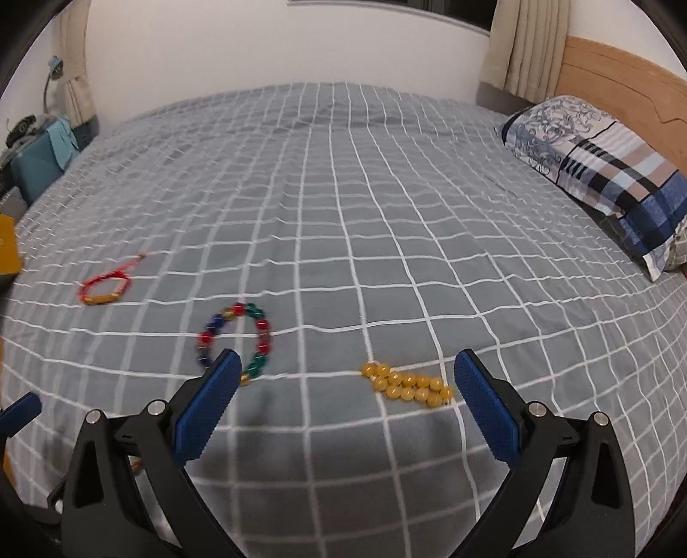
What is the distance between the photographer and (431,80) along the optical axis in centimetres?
79.1

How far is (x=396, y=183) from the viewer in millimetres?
387

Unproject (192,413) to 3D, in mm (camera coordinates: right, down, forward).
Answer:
(-49, 41, 63)

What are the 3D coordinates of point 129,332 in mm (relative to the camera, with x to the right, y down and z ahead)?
(-188, 45, 163)

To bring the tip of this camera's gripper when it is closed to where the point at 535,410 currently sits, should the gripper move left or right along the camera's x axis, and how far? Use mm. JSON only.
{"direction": "right", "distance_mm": 56}

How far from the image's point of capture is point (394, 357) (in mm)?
179

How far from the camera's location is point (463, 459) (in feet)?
0.424

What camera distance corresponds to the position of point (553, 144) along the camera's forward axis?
0.463 meters

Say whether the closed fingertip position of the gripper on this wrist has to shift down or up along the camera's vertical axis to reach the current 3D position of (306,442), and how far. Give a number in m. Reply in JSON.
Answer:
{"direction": "down", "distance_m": 0.061}

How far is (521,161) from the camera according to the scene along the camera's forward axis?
58.4 cm

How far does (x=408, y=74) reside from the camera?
775mm

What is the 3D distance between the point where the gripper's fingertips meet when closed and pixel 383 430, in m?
0.062

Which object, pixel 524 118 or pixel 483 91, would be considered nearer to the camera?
pixel 524 118

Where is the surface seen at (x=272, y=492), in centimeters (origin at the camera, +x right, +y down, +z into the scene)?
(-4.6, 12.2, 11.1)

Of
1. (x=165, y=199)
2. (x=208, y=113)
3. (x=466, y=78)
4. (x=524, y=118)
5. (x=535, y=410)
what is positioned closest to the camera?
(x=535, y=410)

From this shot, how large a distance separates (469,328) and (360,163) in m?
0.358

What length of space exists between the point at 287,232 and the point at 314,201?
8.2cm

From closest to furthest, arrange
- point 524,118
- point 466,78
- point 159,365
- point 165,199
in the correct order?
point 159,365 → point 165,199 → point 524,118 → point 466,78

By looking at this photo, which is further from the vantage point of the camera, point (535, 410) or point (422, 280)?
point (422, 280)

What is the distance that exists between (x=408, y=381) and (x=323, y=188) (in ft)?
0.954

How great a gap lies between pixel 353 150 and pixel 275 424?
498 mm

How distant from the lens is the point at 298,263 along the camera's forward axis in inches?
9.33

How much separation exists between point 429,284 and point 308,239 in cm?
12.8

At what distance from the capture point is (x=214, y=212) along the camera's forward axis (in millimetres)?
299

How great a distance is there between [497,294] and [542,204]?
13.53 inches

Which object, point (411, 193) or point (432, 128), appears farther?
point (432, 128)

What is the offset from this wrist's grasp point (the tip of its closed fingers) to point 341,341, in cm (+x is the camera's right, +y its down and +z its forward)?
(-0.8, 0.7, 5.6)
